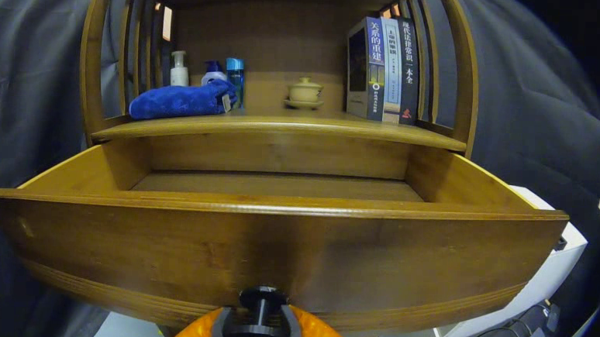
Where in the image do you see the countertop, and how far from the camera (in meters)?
(281, 125), 0.324 meters

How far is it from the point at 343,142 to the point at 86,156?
16.05 inches

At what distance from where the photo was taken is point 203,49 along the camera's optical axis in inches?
22.69

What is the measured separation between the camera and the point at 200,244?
4.82 inches

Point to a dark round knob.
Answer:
[261, 310]

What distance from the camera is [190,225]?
0.118m

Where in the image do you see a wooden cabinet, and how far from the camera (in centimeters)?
[273,39], 58.5 centimeters

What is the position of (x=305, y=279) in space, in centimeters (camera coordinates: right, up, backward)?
(0.5, -7.3, -13.4)

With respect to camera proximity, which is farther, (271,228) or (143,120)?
(143,120)

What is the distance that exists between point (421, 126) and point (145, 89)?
0.559 m

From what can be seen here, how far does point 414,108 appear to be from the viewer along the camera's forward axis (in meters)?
0.453

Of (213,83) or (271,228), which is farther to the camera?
(213,83)

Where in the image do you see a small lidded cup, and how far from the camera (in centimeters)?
[305, 91], 54.6 centimeters

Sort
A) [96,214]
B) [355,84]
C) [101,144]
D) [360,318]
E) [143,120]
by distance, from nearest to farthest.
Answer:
[96,214]
[360,318]
[101,144]
[143,120]
[355,84]

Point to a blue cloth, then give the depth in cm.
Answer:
[178,101], 38.9 cm

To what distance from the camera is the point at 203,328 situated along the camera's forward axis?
96 millimetres

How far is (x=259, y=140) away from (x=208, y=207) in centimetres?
33.8

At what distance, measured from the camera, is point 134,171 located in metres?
0.380

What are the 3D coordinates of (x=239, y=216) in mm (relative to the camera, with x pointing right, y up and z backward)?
(-29, -26, -118)

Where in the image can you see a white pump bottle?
[178,68]

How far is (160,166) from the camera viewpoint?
451mm

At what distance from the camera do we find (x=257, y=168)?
463 mm

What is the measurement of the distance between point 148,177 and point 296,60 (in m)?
0.477
